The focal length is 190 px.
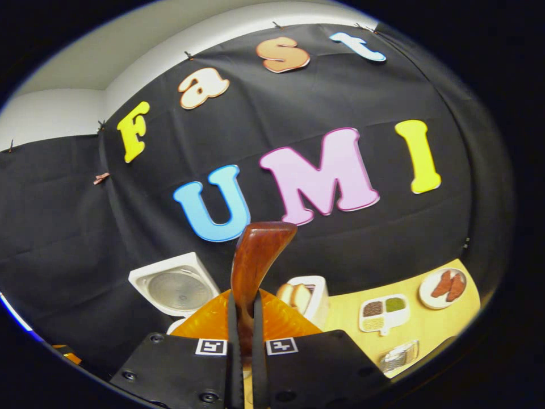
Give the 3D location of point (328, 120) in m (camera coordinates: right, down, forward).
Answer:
(0.204, -0.324, 0.547)

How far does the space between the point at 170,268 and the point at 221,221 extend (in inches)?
13.76

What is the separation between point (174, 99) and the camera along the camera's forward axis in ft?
1.978

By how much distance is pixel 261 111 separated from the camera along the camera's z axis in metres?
0.589

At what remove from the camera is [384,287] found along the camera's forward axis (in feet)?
1.635

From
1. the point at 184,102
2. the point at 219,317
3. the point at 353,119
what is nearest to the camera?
the point at 219,317

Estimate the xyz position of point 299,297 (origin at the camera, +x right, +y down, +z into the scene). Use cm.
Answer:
(7.7, 26.3, 39.9)

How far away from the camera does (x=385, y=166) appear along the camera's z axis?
0.534 meters

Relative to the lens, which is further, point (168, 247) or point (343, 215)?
point (168, 247)

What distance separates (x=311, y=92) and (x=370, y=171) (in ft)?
1.234

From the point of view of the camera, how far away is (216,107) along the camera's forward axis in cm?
61.3

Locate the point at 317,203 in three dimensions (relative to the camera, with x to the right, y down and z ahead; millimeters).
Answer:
(156, -6, 622)

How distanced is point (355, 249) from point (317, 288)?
0.836ft

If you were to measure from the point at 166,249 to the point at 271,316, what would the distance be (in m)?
0.798

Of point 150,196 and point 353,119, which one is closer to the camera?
point 353,119

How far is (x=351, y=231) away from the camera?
2.003 feet

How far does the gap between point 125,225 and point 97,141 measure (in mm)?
622

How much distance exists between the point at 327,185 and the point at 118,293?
1.323 metres

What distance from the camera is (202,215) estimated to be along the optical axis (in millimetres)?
702

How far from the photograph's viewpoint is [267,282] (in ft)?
2.367

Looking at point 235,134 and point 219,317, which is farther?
point 235,134

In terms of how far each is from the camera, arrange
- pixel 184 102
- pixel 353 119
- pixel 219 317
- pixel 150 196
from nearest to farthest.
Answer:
pixel 219 317 < pixel 353 119 < pixel 184 102 < pixel 150 196

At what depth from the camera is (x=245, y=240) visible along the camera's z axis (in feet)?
0.330
